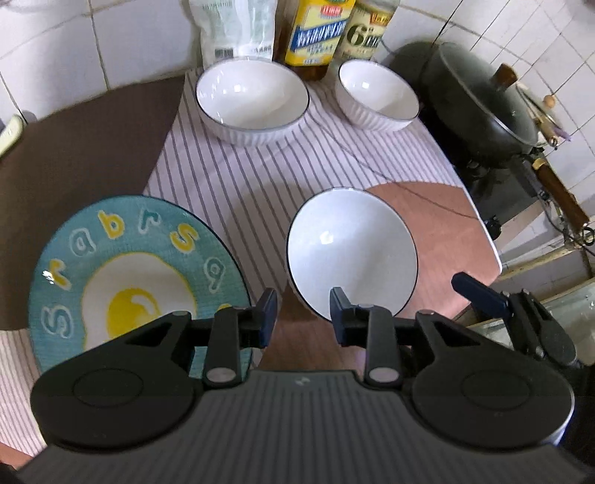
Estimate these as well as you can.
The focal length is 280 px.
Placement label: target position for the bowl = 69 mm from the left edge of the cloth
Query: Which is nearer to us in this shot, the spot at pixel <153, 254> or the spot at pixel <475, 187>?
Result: spot at pixel <153, 254>
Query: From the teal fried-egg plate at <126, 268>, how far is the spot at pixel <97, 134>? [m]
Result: 0.174
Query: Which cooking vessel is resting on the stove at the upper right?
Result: A dark pan with a lid.
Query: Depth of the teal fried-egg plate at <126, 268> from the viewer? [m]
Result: 0.194
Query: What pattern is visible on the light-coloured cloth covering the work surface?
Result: Thin stripes.
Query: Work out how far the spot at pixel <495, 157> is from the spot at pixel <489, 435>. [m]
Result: 0.414
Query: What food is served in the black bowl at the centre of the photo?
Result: The bowl is white and empty.
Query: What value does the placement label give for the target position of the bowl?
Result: The label gives a target position of 69 mm from the left edge of the cloth.
